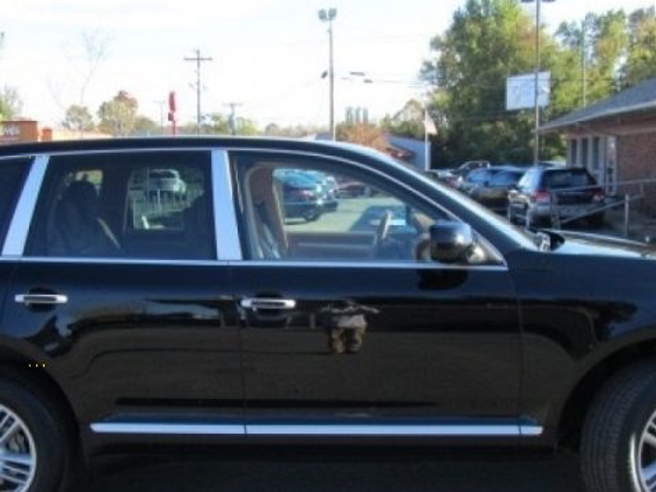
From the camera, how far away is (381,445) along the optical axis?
3988 millimetres

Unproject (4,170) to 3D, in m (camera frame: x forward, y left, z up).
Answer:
(4.32, 1.56, 0.36)

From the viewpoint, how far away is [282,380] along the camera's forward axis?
3.99m

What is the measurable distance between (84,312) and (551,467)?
275 cm

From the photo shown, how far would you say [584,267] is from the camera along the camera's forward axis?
159 inches

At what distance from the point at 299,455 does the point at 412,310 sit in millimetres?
844

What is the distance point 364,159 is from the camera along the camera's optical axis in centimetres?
424

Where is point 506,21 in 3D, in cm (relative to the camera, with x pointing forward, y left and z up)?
(7197, -1399, 1756)

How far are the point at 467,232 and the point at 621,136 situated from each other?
26282mm

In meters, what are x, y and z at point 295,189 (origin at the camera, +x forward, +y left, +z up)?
(4.46, 0.16, 0.28)

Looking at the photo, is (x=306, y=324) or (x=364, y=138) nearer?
(x=306, y=324)

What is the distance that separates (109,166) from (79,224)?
32 centimetres

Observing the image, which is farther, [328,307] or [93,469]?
[93,469]

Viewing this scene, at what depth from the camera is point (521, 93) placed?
54.2 m

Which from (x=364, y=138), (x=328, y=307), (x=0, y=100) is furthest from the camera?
(x=364, y=138)

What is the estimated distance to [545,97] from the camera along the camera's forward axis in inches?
1991

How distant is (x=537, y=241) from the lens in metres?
4.33

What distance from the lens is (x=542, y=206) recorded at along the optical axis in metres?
22.6

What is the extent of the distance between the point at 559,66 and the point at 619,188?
43.7 m

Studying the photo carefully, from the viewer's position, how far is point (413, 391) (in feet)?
13.1

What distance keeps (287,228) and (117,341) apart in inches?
39.2

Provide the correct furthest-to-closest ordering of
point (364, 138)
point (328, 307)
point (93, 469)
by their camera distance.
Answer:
point (364, 138) → point (93, 469) → point (328, 307)
